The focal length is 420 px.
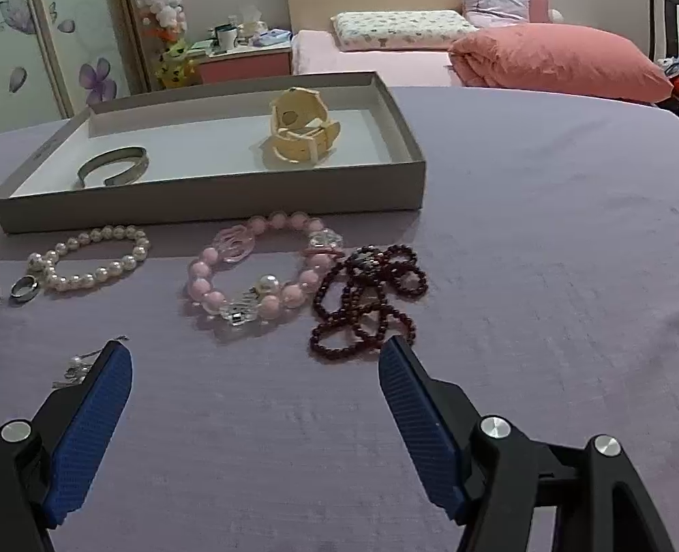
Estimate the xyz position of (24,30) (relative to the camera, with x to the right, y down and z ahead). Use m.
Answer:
(-1.082, -0.869, 0.987)

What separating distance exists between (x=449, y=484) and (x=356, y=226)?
0.202 m

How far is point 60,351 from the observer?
7.34 inches

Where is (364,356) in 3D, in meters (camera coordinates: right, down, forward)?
(0.012, 0.037, 0.191)

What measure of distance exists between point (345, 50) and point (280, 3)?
0.605 m

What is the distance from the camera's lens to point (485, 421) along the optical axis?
0.080 metres

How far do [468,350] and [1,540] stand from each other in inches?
7.38

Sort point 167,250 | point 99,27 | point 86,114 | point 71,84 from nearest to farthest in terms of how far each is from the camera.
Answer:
point 167,250, point 86,114, point 71,84, point 99,27

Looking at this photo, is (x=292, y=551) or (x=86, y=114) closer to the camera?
(x=292, y=551)

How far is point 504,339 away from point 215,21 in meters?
2.309

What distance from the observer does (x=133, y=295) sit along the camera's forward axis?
21.8cm

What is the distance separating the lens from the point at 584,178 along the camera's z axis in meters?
0.303

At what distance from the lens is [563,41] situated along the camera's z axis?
1.019 meters

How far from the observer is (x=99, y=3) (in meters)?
1.451

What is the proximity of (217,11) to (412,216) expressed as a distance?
2.198m

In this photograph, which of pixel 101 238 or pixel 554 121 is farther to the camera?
pixel 554 121

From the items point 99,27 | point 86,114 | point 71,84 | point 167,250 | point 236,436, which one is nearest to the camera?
point 236,436

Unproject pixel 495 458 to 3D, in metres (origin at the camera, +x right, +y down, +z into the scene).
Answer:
(0.031, 0.035, 0.072)

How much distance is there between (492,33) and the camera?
112.3 centimetres

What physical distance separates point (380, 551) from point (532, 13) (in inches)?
100.88

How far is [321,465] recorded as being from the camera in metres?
0.152

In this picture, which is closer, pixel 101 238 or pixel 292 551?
pixel 292 551

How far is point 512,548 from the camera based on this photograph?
51mm
